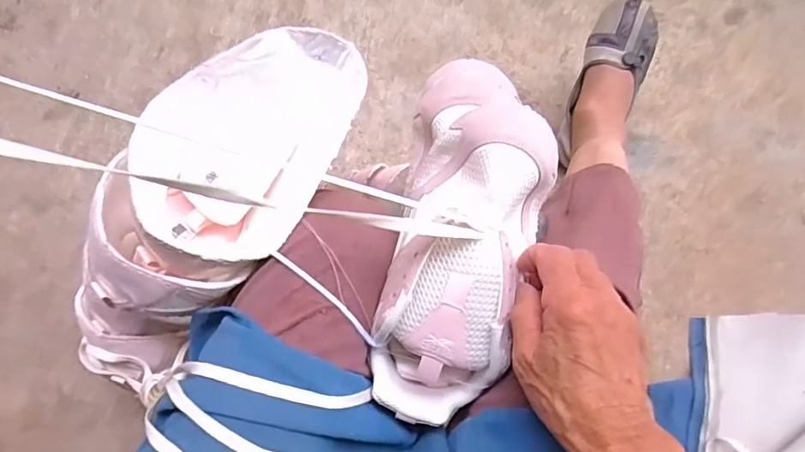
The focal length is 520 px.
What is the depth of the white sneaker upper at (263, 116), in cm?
42.2
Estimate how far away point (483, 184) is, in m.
0.33
